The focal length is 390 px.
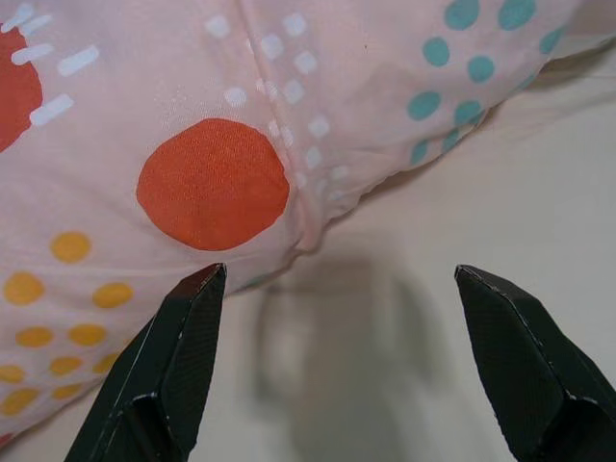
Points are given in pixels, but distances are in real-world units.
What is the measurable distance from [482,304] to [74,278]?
0.14 m

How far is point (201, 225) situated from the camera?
6.21 inches

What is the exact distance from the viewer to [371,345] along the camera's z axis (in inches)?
7.92

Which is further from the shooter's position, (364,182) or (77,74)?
(364,182)

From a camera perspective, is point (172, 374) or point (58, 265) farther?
point (58, 265)

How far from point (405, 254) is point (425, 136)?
0.210ft

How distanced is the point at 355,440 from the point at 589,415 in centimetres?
14.4

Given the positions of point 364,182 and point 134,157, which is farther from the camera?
point 364,182

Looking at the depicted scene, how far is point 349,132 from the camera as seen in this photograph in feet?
0.54

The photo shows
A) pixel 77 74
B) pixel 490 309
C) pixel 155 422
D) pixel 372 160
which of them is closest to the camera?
pixel 155 422

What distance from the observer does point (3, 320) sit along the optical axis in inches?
5.88

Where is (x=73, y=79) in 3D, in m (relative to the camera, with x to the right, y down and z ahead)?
(-0.085, -0.053, 0.139)

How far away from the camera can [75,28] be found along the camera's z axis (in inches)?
5.55

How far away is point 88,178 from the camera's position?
0.14 meters

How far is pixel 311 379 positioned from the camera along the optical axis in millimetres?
202

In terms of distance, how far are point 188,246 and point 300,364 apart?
0.09 metres

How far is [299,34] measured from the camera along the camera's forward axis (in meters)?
0.15

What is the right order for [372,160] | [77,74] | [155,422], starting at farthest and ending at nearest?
[372,160] → [77,74] → [155,422]

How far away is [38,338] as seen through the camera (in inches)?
6.20

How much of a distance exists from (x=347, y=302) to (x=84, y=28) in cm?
16.8

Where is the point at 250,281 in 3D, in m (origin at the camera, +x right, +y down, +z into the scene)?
(-0.032, 0.030, 0.213)

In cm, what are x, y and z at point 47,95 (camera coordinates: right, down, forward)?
(-9.4, -4.7, 13.9)

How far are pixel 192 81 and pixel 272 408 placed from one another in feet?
0.53
